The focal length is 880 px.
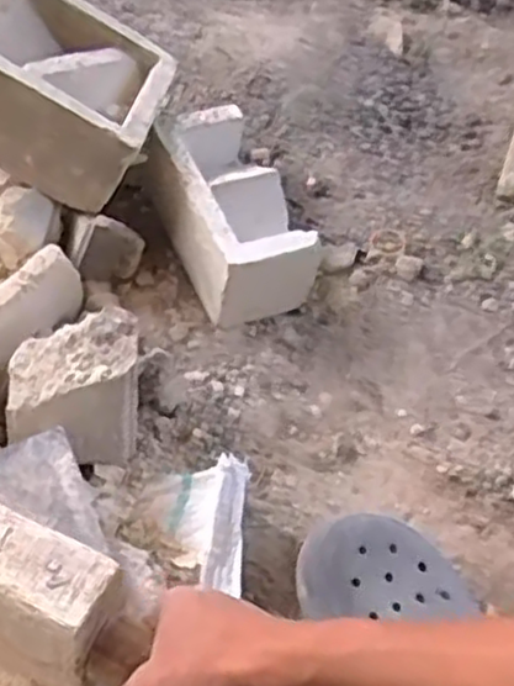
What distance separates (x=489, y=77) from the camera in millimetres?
1098

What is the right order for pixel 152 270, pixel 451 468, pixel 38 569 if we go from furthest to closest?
pixel 152 270
pixel 451 468
pixel 38 569

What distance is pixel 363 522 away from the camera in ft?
2.203

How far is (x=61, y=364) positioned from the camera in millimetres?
712

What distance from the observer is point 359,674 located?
0.430 metres

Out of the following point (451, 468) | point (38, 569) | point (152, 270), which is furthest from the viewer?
point (152, 270)

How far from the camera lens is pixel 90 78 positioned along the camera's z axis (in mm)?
818

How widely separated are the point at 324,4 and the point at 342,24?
0.087 meters

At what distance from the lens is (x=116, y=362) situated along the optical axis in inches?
27.89

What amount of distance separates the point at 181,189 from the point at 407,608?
42.0 centimetres

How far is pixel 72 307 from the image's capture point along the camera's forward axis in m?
0.815

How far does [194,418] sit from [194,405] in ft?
0.045

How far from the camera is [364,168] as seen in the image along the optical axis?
98.4 centimetres

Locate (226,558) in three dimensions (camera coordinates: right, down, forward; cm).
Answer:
(-2.4, 16.1, 67.8)

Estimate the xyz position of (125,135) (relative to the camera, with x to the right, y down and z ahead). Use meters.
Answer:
(-0.121, -0.191, 0.787)

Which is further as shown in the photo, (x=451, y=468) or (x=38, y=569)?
(x=451, y=468)

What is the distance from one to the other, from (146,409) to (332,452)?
6.70 inches

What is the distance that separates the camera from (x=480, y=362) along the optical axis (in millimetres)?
856

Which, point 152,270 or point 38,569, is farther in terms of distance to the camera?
point 152,270

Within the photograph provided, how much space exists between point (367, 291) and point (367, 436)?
161mm

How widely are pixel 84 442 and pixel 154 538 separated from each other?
96 mm

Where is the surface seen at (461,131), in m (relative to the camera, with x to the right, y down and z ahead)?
(0.242, -0.252, 1.033)
